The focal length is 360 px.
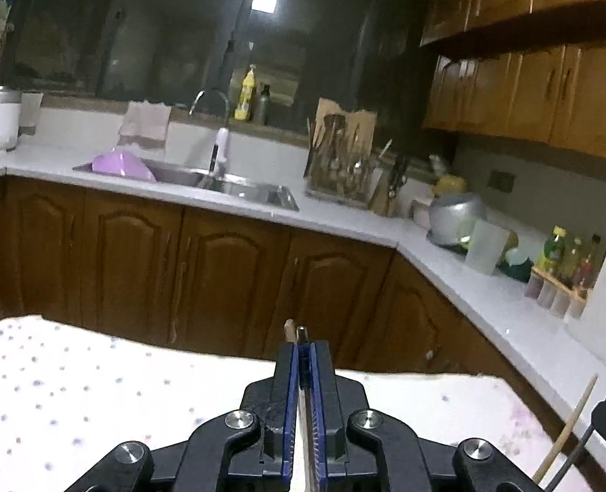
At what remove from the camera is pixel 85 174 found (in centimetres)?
100.2

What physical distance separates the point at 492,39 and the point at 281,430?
5.034 feet

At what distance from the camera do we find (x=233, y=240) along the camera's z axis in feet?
3.657

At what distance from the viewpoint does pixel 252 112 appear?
60.11 inches

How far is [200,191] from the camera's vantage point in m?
1.124

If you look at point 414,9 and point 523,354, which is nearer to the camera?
point 523,354

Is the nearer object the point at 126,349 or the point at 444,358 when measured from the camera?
the point at 126,349

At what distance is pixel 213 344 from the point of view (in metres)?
1.222

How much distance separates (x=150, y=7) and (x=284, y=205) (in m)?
1.312

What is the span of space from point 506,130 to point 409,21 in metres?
0.985

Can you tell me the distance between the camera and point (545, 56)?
85.5 centimetres

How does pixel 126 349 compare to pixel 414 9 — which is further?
pixel 414 9

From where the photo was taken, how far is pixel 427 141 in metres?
1.783

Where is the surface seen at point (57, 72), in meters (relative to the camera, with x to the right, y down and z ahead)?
(-1.293, -0.938, 1.397)

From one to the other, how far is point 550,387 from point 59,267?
1417 mm

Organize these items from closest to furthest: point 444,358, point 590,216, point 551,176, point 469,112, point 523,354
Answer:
point 523,354, point 444,358, point 590,216, point 551,176, point 469,112

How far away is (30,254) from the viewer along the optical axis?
39.90 inches

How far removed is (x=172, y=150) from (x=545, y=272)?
154.0cm

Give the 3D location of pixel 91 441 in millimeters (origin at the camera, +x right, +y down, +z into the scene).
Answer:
(-201, 183, 258)

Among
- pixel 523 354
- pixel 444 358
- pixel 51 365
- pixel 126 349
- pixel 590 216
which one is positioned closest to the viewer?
pixel 51 365

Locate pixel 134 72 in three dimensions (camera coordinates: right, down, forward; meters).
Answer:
(-0.838, -0.878, 1.496)

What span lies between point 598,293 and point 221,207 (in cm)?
109.6

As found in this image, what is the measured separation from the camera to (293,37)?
61.67 inches
